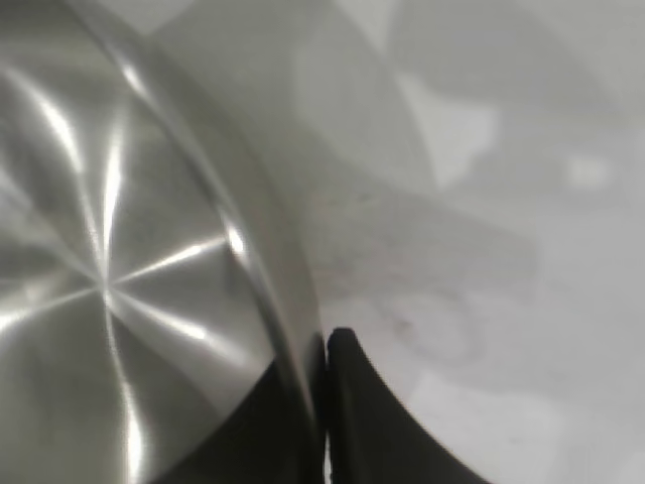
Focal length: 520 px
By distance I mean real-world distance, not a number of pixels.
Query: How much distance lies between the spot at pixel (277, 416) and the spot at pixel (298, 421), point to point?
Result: It comes to 0.3 cm.
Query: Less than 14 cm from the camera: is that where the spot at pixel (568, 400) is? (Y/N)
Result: N
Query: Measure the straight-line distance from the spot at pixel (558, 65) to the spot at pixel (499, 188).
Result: approx 3.9 cm
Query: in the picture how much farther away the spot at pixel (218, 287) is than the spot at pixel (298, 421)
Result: Estimated 8.3 cm.
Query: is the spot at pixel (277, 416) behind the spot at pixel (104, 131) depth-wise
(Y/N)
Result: N
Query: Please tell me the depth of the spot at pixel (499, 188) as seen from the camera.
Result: I'd say 16.6 cm.
